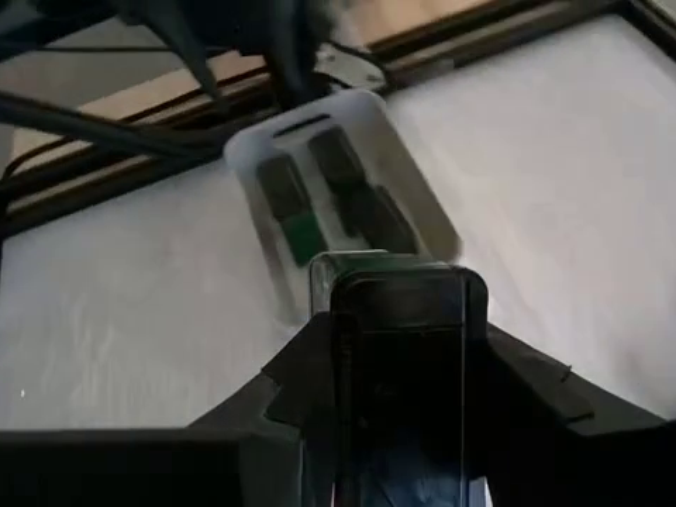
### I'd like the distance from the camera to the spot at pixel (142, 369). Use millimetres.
~410 millimetres

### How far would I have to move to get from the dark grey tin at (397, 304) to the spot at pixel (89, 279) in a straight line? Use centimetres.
~47.5 centimetres

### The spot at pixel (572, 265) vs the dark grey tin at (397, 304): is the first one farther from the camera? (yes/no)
Yes

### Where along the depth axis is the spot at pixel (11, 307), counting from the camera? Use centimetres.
~48.0 centimetres

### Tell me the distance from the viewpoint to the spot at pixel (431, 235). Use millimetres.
~349 millimetres

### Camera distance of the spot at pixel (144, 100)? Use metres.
~0.582 metres

